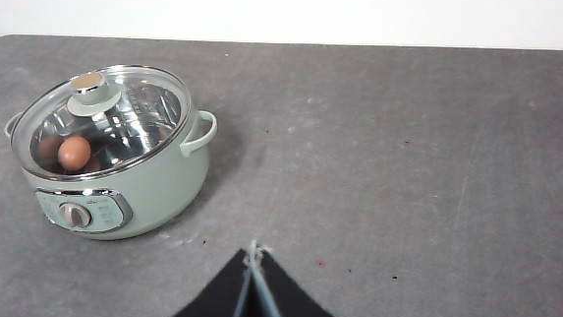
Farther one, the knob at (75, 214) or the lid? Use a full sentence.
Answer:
Out of the knob at (75, 214) and the lid, the one further from the camera is the lid.
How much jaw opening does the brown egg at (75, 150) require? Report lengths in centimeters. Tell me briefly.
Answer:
For the brown egg at (75, 150), the width is 4.7 centimeters.
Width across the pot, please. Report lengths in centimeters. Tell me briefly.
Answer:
The pot is approximately 22.5 centimeters in width.
